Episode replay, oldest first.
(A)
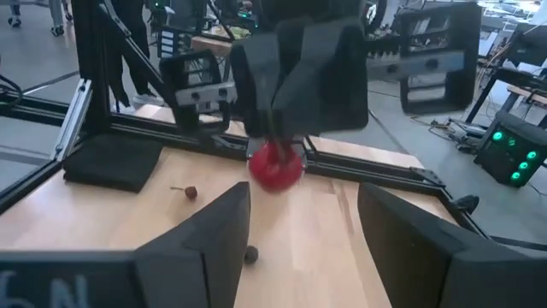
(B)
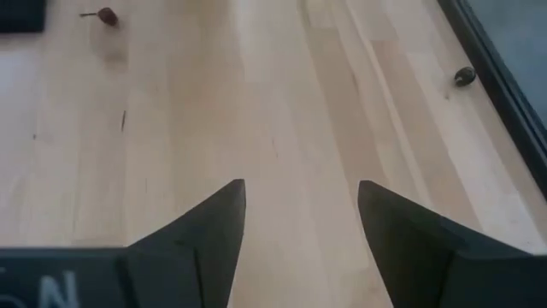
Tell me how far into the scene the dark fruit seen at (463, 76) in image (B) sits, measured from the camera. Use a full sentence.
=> The z-distance from the camera to the dark fruit seen at (463, 76) in image (B) is 374 millimeters.
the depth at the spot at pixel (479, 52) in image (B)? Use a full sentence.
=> The range from the camera to the spot at pixel (479, 52) in image (B) is 396 millimeters.
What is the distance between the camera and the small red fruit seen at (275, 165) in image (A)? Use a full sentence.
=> From the lens, the small red fruit seen at (275, 165) in image (A) is about 121 millimeters away.
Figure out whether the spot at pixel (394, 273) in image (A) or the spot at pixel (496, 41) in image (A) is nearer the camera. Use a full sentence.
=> Comparing how far the spot at pixel (496, 41) in image (A) and the spot at pixel (394, 273) in image (A) are from the camera, the nearer is the spot at pixel (394, 273) in image (A).
